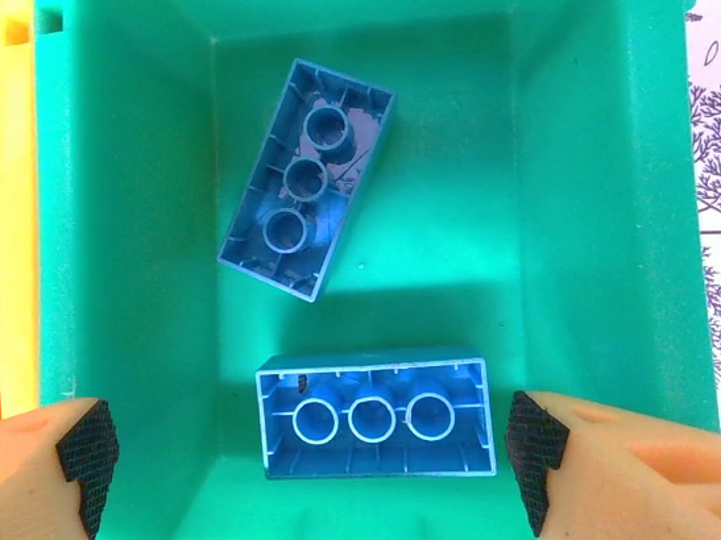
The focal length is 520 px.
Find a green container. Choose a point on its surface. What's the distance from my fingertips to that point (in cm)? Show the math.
Where the fingertips would meet: pixel (312, 419), depth ≈ 9.3 cm
Green container: pixel (522, 229), depth ≈ 15.5 cm
Ahead = object depth − fingertip depth = 15.5 − 9.3 = 6.2 cm
Right of the fingertips ≈ 6.4 cm
Down from the fingertips ≈ -3.4 cm
Straight-line distance = √(ahead² + right² + down²) = √(6.2² + 6.4² + (-3.4)²) = 9.5 cm
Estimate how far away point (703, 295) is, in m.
0.082
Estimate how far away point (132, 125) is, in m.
0.122
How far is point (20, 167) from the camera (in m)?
0.106
